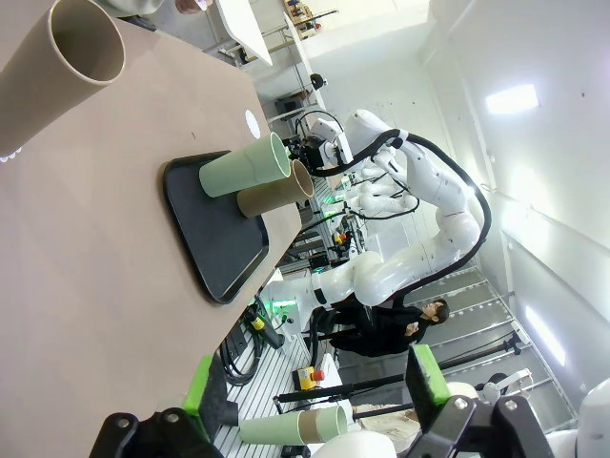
Find the depth of the surface at <440, 39>.
A: 1627 millimetres
B: 3514 millimetres
C: 348 millimetres
D: 753 millimetres
=> B
The surface at <440, 244> or the surface at <71, 363>, which one's closer?
A: the surface at <440, 244>
B: the surface at <71, 363>
=> B
Less than 300 millimetres from the camera: is that where the surface at <151, 362> is?
A: Yes
B: No
=> B
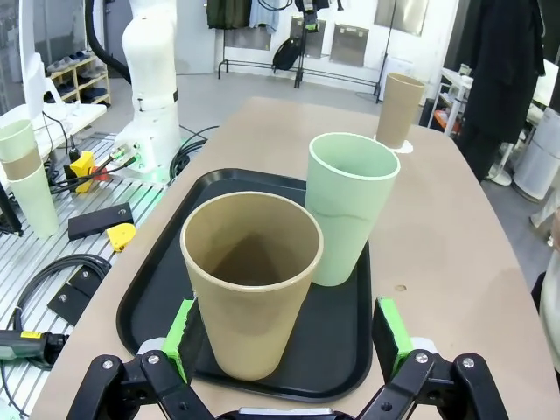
Find the depth of the surface at <153, 80>.
A: 612 millimetres
B: 1094 millimetres
=> A
The surface at <290, 57> or the surface at <457, 74>, which one's closer?
A: the surface at <290, 57>
B: the surface at <457, 74>
=> B
Less than 400 millimetres from the camera: is that where the surface at <441, 329> is?
A: Yes
B: No
=> A
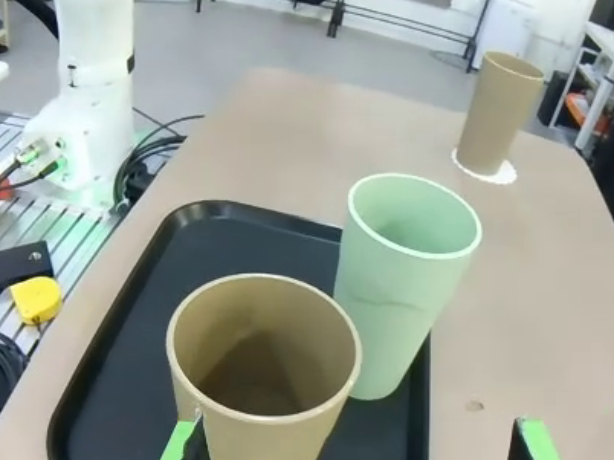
Find the depth of the surface at <436, 135>.
A: 806 millimetres
B: 1454 millimetres
=> A
The surface at <571, 87> or the surface at <63, 349>, which one's closer?
A: the surface at <571, 87>
B: the surface at <63, 349>
=> B
Less than 7200 millimetres from the camera: is that where the surface at <158, 68> is?
A: No
B: Yes
=> B
